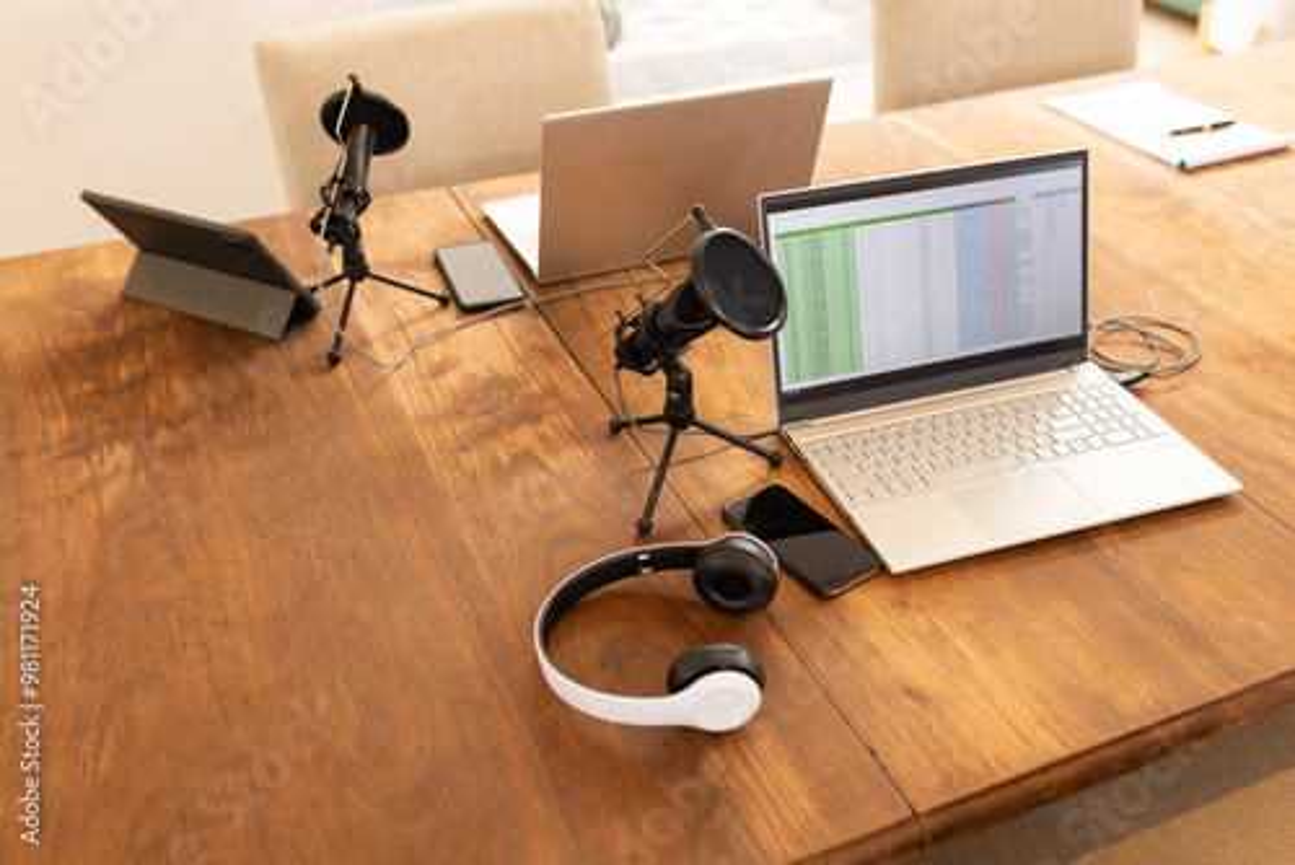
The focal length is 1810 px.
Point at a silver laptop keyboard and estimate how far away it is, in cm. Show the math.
Location: (977, 441)
Endpoints: (822, 467), (1138, 410)
Apparent span = sqrt((1138 - 822)^2 + (467 - 410)^2) = 321 px
True span: about 27.4 cm
Distance = focal length * true span / apparent span = 1810 * 27.4 / 321 = 154.5 cm
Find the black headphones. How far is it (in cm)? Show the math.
Location: (695, 672)
Endpoints: (555, 692), (775, 589)
Apparent span = sqrt((775 - 555)^2 + (692 - 589)^2) = 243 px
True span: about 17.4 cm
Distance = focal length * true span / apparent span = 1810 * 17.4 / 243 = 129.6 cm
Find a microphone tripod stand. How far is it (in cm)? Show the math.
Location: (679, 423)
Endpoints: (648, 532), (682, 361)
Apparent span = sqrt((682 - 648)^2 + (532 - 361)^2) = 174 px
True span: about 14.5 cm
Distance = focal length * true span / apparent span = 1810 * 14.5 / 174 = 150.8 cm
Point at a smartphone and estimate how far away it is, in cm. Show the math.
Location: (804, 539)
Endpoints: (736, 501), (866, 578)
Apparent span = sqrt((866 - 736)^2 + (578 - 501)^2) = 151 px
True span: about 12.1 cm
Distance = focal length * true span / apparent span = 1810 * 12.1 / 151 = 145.0 cm
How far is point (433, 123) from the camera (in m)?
2.175
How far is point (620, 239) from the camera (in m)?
1.814
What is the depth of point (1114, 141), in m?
2.100
